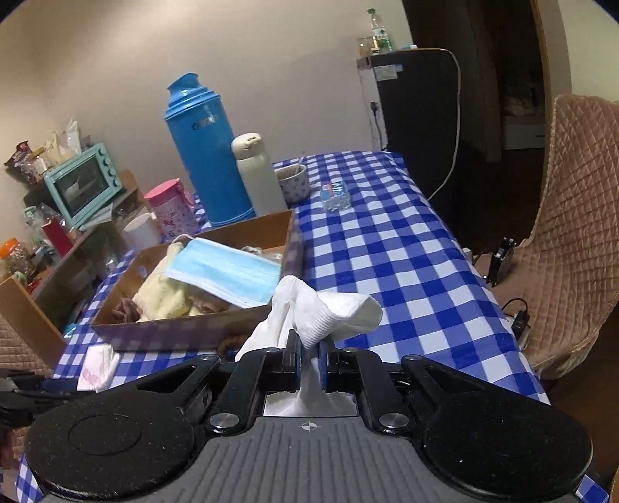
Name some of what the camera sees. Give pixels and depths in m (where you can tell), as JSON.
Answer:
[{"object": "white sock", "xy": [325, 313], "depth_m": 0.119}, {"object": "box", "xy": [174, 333], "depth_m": 0.340}, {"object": "quilted chair", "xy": [569, 232]}]

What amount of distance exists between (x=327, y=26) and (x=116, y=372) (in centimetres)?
131.9

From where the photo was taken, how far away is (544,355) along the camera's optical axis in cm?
48.3

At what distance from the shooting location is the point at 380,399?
65mm

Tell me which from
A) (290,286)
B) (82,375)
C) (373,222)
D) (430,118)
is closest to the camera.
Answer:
(290,286)

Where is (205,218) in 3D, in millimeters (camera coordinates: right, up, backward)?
(-273, 131, -720)

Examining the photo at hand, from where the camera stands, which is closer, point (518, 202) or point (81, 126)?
point (81, 126)

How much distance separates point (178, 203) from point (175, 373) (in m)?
0.62

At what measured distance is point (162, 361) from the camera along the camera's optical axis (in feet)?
1.18

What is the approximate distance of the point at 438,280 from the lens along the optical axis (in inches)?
13.80

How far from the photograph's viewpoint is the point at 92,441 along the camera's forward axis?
0.129 ft

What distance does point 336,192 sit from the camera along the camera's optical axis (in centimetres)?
55.8

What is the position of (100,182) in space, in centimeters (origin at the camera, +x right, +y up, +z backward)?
(-104.7, 42.7, -112.4)

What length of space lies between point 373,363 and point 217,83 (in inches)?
52.24

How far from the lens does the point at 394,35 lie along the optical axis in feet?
2.85

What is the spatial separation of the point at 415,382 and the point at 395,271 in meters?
0.32

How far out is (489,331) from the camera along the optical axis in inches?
10.56

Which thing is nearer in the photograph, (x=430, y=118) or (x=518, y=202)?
(x=430, y=118)
